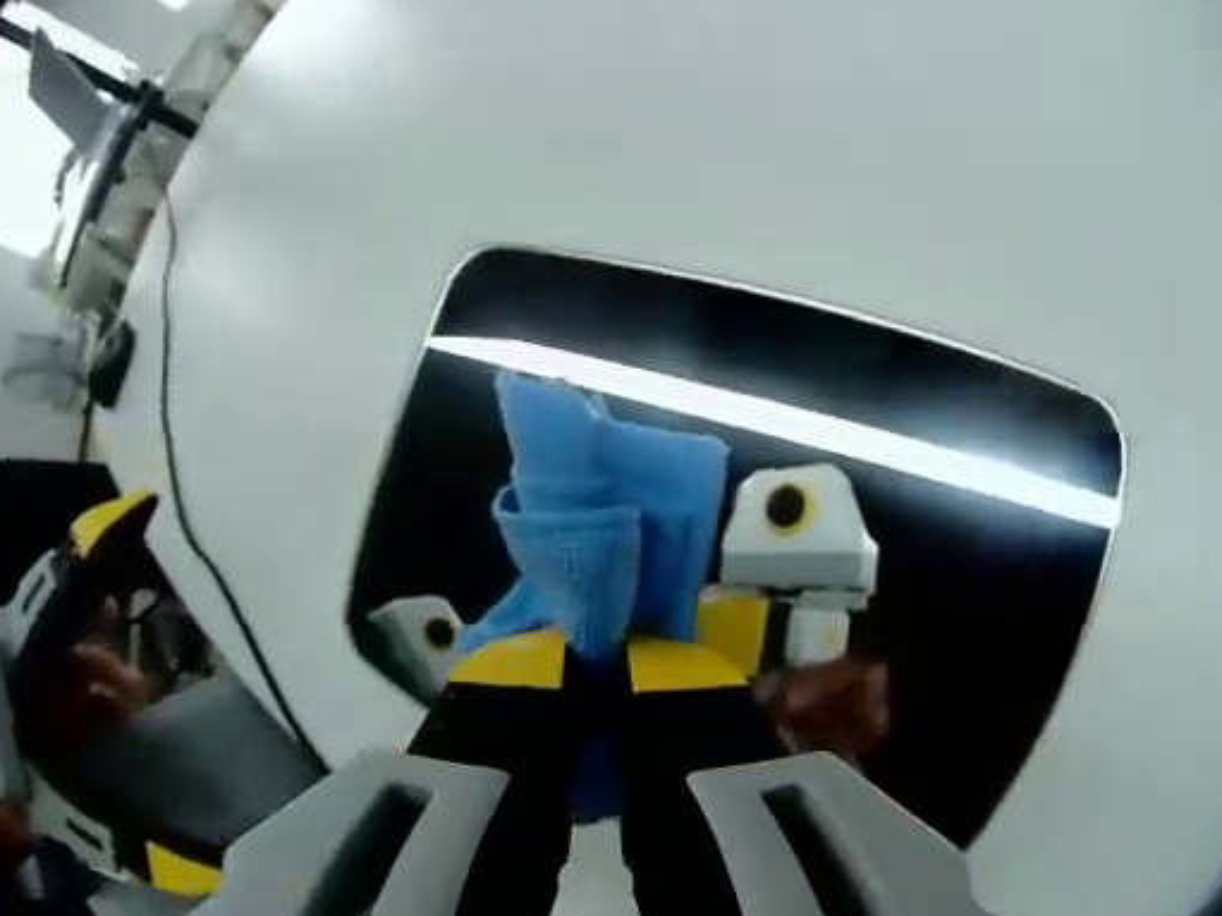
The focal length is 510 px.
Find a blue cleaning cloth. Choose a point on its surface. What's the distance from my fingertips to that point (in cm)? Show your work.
Where the fingertips would meet: at (614, 612), depth ≈ 12.8 cm
Blue cleaning cloth: at (606, 513), depth ≈ 9.8 cm
Ahead = object depth − fingertip depth = 9.8 − 12.8 = -3.0 cm
Right of the fingertips ≈ -0.5 cm
Down from the fingertips ≈ -3.4 cm
Straight-line distance = √(ahead² + right² + down²) = √((-3.0)² + (-0.5)² + (-3.4)²) = 4.6 cm
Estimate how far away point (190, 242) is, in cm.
33.8
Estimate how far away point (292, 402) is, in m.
0.215
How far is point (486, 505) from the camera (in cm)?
15.8
